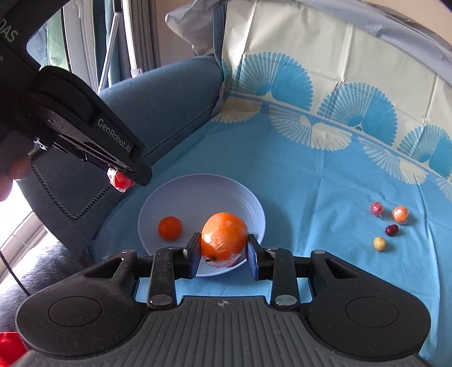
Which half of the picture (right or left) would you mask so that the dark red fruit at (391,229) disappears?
Right.
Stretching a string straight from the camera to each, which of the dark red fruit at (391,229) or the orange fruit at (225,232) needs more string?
The dark red fruit.
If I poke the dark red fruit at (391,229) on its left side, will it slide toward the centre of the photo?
No.
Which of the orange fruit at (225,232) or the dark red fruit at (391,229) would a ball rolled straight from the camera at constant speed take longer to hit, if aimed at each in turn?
The dark red fruit.
